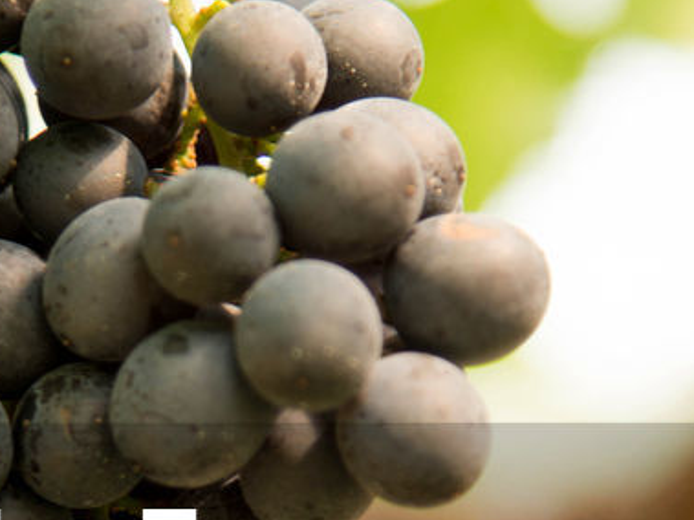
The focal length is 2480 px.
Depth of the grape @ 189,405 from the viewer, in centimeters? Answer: Around 26.1 cm.
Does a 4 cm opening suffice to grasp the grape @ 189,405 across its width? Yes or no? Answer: yes
